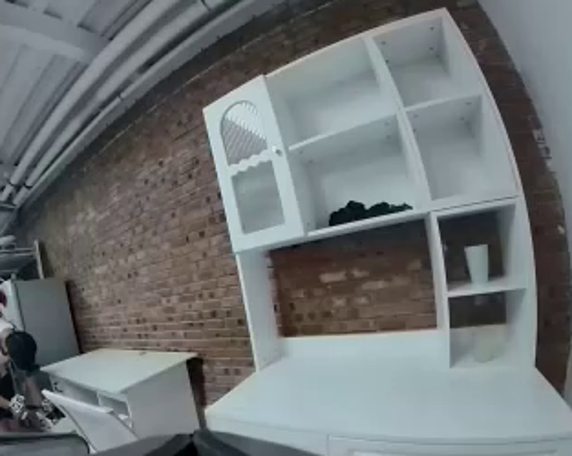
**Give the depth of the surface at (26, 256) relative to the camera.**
7.0 ft.

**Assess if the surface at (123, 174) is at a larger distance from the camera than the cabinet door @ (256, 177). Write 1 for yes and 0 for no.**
1

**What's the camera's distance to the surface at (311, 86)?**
3.9 ft.

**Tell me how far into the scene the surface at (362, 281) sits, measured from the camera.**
4.1 ft.

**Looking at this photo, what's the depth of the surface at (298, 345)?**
4.0 ft.

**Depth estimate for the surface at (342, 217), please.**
3.8 ft.

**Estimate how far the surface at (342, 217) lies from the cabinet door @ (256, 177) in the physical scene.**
1.2 ft.

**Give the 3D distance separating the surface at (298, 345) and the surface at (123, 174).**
5.5 ft.

